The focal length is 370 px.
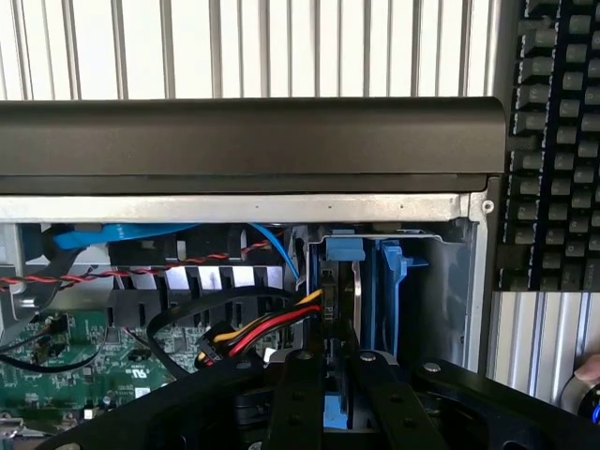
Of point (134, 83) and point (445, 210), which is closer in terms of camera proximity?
point (445, 210)

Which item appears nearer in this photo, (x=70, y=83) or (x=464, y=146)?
(x=464, y=146)

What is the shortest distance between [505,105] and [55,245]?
0.323 meters

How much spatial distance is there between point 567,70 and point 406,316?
0.218m

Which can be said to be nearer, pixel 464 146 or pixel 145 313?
pixel 464 146

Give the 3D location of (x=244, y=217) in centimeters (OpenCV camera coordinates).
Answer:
(-2.2, -0.4, 14.5)

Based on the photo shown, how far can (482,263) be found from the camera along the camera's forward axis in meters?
0.150

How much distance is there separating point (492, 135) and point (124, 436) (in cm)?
14.8

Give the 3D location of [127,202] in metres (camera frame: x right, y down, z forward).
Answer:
(-0.068, -0.011, 0.145)

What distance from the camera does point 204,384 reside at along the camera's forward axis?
0.092 meters

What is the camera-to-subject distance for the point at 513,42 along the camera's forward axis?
28.2 cm

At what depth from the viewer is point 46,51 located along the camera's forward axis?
0.999 feet

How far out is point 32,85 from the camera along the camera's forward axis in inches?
12.14

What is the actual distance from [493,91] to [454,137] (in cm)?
20.6

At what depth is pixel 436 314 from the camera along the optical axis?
200 millimetres

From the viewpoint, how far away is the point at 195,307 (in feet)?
0.695

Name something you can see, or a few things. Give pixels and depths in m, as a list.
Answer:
- keyboard [562, 141]: 0.271 m
- disk [357, 295]: 0.170 m

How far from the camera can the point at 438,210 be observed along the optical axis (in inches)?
5.67
